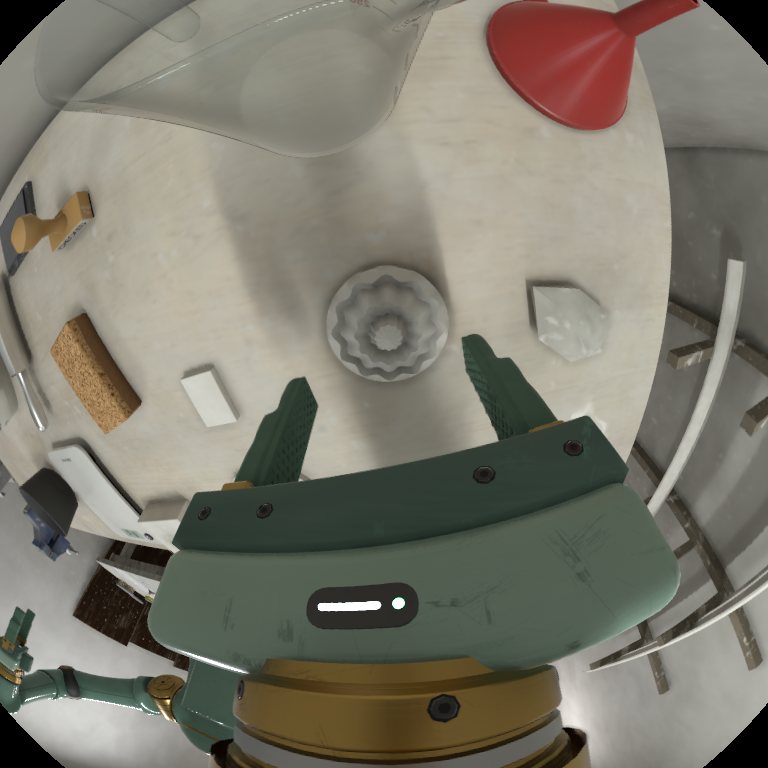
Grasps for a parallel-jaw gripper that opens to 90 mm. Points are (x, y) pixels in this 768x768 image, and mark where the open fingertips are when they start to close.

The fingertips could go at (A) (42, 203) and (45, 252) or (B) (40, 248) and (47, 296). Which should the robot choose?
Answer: A

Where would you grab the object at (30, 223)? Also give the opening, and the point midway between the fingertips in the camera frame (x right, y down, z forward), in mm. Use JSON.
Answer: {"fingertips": [[37, 205], [48, 255]], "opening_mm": 49, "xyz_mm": [-265, -120, 98]}

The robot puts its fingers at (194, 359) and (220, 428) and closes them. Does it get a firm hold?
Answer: Yes

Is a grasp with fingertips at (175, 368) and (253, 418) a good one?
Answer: Yes

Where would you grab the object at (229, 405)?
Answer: [[189, 402], [238, 389]]

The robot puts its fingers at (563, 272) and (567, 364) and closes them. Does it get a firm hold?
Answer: Yes

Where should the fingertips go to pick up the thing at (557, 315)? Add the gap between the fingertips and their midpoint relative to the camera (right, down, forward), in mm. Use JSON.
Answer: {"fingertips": [[557, 368], [573, 271]], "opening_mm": 78, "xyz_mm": [134, -45, 190]}

